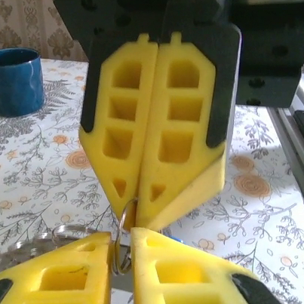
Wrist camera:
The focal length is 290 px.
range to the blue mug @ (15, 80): 42cm.
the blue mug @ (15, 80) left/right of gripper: Left.
